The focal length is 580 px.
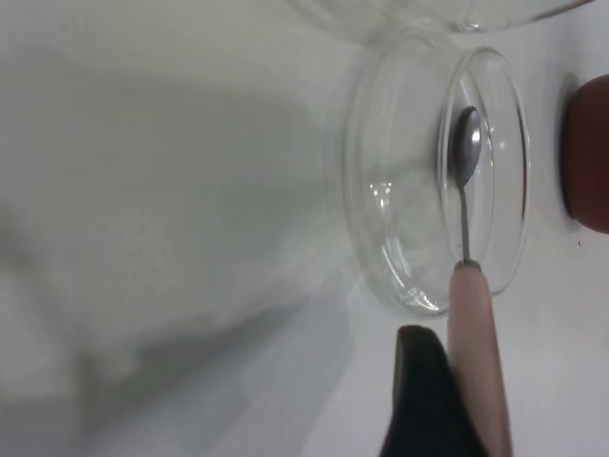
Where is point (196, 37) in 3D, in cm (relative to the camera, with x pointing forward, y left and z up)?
(12.2, 2.4, 4.1)

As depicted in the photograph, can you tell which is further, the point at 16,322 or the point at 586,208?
the point at 586,208

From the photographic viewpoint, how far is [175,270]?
11.9 cm

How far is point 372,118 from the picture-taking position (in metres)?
0.18

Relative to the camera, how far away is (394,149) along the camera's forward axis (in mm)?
187

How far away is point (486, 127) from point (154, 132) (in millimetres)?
174

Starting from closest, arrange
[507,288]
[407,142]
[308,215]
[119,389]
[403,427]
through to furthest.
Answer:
[403,427] < [119,389] < [308,215] < [407,142] < [507,288]

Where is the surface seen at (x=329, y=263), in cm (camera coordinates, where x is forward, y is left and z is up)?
(16.1, -0.5, -0.8)

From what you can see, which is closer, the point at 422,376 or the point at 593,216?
the point at 422,376

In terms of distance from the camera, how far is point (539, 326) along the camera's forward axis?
31.5cm

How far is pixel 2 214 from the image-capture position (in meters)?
0.09

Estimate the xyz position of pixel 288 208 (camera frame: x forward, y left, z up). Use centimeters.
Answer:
(14.7, 0.6, 0.7)

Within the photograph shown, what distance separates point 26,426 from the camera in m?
0.10

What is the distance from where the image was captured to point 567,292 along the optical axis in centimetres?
35.6

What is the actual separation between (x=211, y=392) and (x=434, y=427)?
0.06 m

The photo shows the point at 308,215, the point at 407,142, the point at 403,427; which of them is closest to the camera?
the point at 403,427

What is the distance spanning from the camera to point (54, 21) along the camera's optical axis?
0.320 feet

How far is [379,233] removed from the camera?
0.18m

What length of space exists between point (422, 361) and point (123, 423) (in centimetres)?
5.7

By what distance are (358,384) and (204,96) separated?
9.7 cm

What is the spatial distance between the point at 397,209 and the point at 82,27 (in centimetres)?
11.4

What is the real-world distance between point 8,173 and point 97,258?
21 millimetres

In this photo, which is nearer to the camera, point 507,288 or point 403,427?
point 403,427
